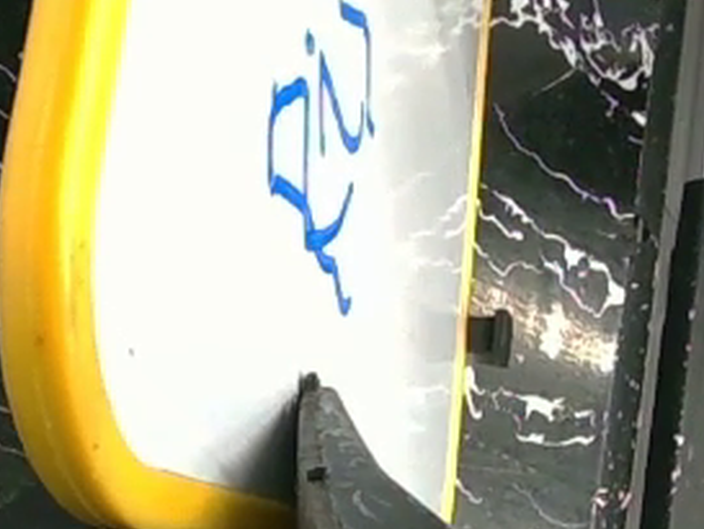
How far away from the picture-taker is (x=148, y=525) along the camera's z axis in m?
0.090

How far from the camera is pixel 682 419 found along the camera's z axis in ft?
1.455

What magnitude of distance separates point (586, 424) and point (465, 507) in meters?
0.074

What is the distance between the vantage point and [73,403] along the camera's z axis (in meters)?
0.075

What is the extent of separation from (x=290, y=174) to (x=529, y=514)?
11.02 inches

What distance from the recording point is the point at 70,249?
74 mm

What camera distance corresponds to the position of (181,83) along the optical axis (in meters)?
0.096

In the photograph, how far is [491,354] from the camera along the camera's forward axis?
37.1cm

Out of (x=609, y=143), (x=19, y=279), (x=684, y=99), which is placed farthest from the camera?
(x=684, y=99)

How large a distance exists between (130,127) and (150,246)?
0.037 feet

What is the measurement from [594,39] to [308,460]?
1.240 feet

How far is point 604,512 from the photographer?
1.343 ft

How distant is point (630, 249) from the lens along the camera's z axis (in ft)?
1.463

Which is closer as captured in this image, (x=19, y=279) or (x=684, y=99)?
(x=19, y=279)

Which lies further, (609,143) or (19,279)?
(609,143)

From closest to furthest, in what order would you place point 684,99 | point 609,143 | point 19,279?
point 19,279, point 609,143, point 684,99

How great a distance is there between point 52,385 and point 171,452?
0.076ft

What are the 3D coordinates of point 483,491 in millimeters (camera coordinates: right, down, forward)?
(47, 82, 369)

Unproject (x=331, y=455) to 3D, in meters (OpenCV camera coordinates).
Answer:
(-0.002, 0.021, 0.113)

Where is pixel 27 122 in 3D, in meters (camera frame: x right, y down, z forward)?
(-0.025, -0.011, 0.076)

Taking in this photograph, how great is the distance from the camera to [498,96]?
407mm

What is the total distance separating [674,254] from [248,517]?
390mm
